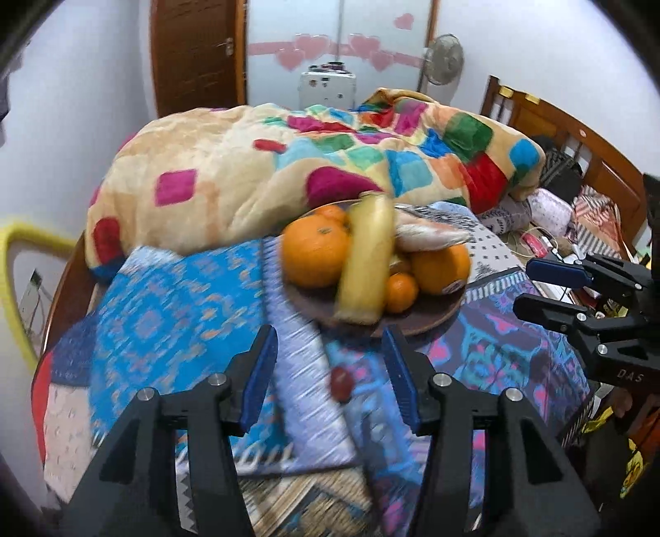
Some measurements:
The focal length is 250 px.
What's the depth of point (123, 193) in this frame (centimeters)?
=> Close to 40.8 centimeters.
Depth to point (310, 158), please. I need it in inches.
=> 17.1 inches, roughly.
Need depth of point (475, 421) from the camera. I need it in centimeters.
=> Maybe 5.9 centimeters.
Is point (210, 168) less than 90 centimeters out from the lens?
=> Yes.
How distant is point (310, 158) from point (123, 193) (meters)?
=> That's roughly 0.430 meters.
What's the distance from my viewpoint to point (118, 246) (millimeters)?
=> Roughly 414 millimeters from the viewpoint.
